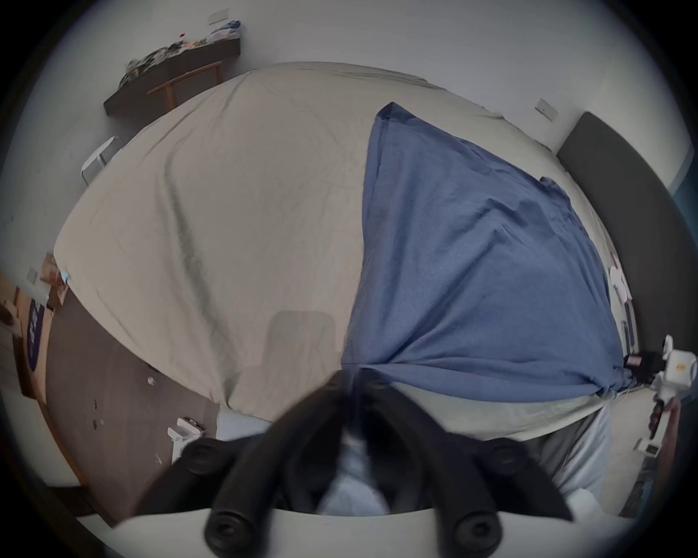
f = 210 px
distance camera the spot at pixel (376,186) 239 millimeters
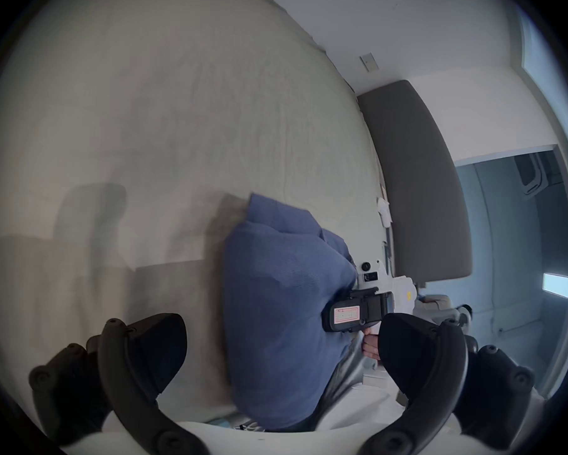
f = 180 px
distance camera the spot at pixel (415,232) 850 millimeters
